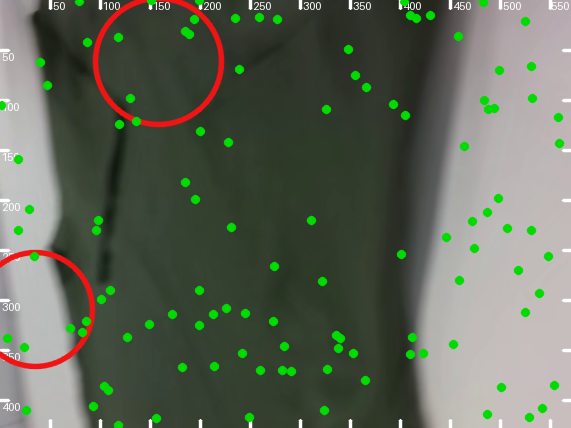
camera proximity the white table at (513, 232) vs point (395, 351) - The white table at (513, 232)
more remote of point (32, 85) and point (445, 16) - Point (32, 85)
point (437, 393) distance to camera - 240 millimetres
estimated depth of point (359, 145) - 250 millimetres
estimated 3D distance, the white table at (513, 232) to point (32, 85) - 627 millimetres
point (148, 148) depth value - 435 millimetres
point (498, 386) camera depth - 216 millimetres
